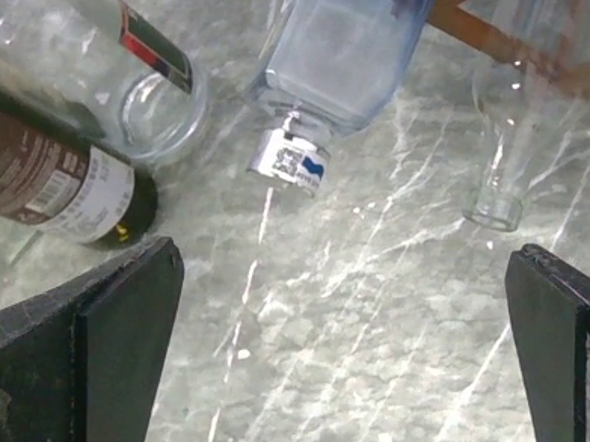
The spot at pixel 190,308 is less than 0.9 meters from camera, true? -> Yes.
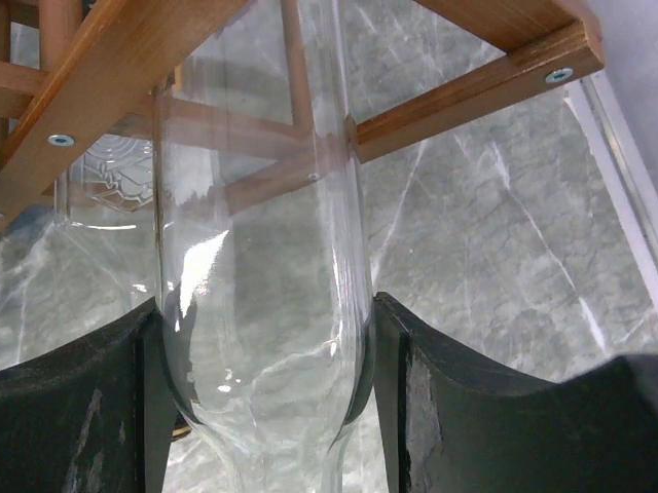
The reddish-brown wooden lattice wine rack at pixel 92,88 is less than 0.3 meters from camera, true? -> Yes.
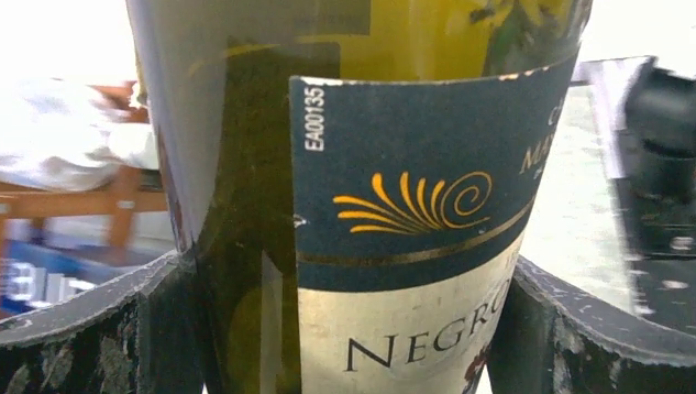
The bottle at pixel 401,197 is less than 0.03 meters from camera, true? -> No.
